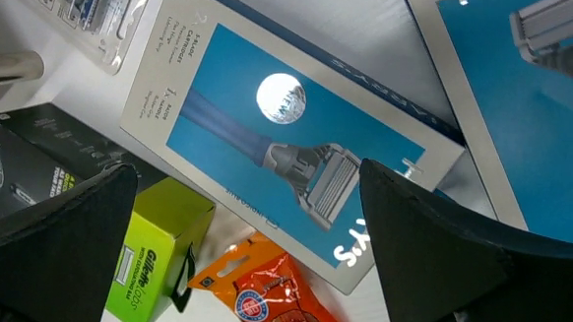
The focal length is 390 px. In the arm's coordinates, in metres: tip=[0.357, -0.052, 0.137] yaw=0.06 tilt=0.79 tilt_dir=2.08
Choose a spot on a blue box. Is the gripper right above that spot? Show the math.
Blue box: pixel (268, 121)
Going straight down, the gripper lands at: (306, 130)
Offset right in the picture ≈ -0.023 m
Offset up in the picture ≈ 0.004 m
Picture right, in the arm's axes = (cos(yaw), sin(yaw)) = (cos(0.06), sin(0.06)) = (0.998, 0.060)
Picture up, in the arm's axes = (-sin(yaw), cos(yaw)) = (-0.060, 0.998)
Move = offset right × picture right + offset up × picture up = -0.023 × (0.998, 0.060) + 0.004 × (-0.060, 0.998) = (-0.023, 0.003) m
New position = tip + move = (0.357, -0.052) + (-0.023, 0.003) = (0.334, -0.049) m
Distance to move = √((-0.023)² + 0.003²) = 0.023 m
Lined up (within 0.02 m)? 0.023 ≥ 0.02, so no
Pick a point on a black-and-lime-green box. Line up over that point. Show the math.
Black-and-lime-green box: pixel (171, 218)
Going straight down, the gripper lands at: (306, 130)
Offset right in the picture ≈ -0.094 m
Offset up in the picture ≈ -0.067 m
Picture right, in the arm's axes = (cos(yaw), sin(yaw)) = (cos(0.06), sin(0.06)) = (0.998, 0.060)
Picture up, in the arm's axes = (-sin(yaw), cos(yaw)) = (-0.060, 0.998)
Move = offset right × picture right + offset up × picture up = -0.094 × (0.998, 0.060) + (-0.067) × (-0.060, 0.998) = (-0.090, -0.073) m
New position = tip + move = (0.357, -0.052) + (-0.090, -0.073) = (0.267, -0.125) m
Distance to move = √((-0.090)² + (-0.073)²) = 0.116 m
Lined up to begin with (within 0.02 m)? 0.116 ≥ 0.02, so no
